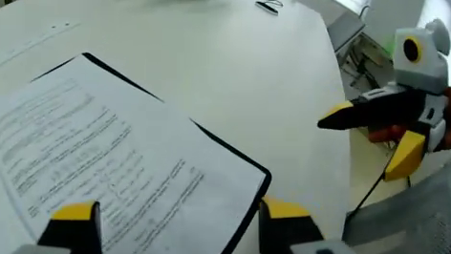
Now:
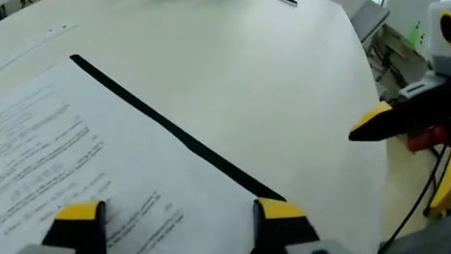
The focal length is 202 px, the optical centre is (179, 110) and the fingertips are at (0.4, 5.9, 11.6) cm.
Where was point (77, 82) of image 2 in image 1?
[98, 77]
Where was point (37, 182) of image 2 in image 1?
[77, 163]
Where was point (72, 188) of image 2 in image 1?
[110, 165]
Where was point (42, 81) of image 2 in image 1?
[61, 76]
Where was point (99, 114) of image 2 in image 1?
[124, 104]
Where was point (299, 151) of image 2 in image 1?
[279, 136]
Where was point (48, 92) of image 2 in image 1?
[70, 85]
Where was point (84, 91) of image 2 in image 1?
[105, 85]
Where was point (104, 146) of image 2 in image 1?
[133, 129]
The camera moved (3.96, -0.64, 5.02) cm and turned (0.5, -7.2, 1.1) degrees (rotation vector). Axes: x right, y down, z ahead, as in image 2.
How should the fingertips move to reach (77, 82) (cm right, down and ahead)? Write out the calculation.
In image 1: (98, 77)
Lens distortion: significant, but it mostly cancels in the depth
Corrected for the turn = (98, 77) rotated by (-0.5, 7.2, -1.1) degrees = (126, 81)
Parallax in x = 126 − 77 = 49 px
Pixels from centre = 126 − 179 = -53 px
Depth = (focal length × move right − pixels from centre × move ahead) / parallax = (202 × 3.96 − (-53) × 5.02) / 49 = (799.92 − (-266.06)) / 49 = 1065.98 / 49 = 21.8 cm
Right of the camera ≈ -12.1 cm
Down from the camera ≈ -3.4 cm
Offset = (right, down, depth) − fingertips = (-12.1, -3.4, 21.8) − (0.4, 5.9, 11.6) = (-12.5, -9.3, 10.2) cm
Between the fingers? no
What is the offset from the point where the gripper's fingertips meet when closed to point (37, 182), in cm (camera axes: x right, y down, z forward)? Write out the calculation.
In image 1: (77, 163)
Lens distortion: too large to triangulate
Depth by eye ≈ 12.2 cm
Right of the camera ≈ -11.1 cm
Down from the camera ≈ 5.7 cm
Offset = (right, down, depth) − fingertips = (-11.1, 5.7, 12.2) − (0.4, 5.9, 11.6) = (-11.5, -0.2, 0.6) cm
Between the fingers? no
